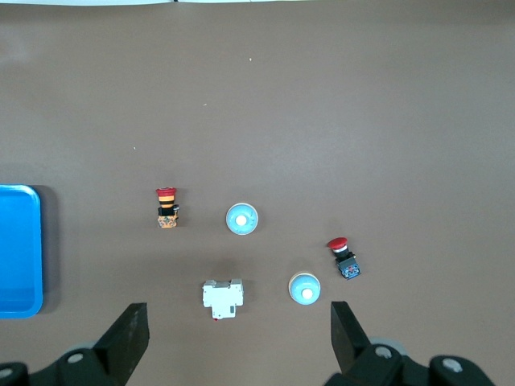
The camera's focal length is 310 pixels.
### Are the gripper and the bells at [241, 219] aligned to within 2cm? (Y/N)
N.

### How much approach distance remains between the fingertips and the bells at [241, 219]? Report lengths in cm.
Roughly 42.8cm.

